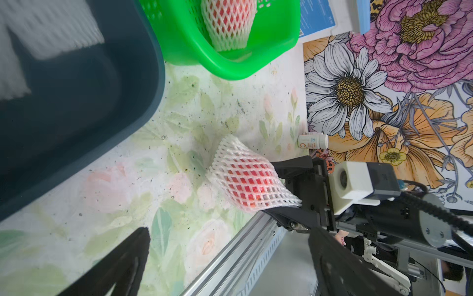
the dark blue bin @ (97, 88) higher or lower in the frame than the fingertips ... higher
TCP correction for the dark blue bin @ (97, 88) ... 12 cm left and 6 cm up
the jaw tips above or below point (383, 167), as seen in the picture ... below
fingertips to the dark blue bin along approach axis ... 9 cm
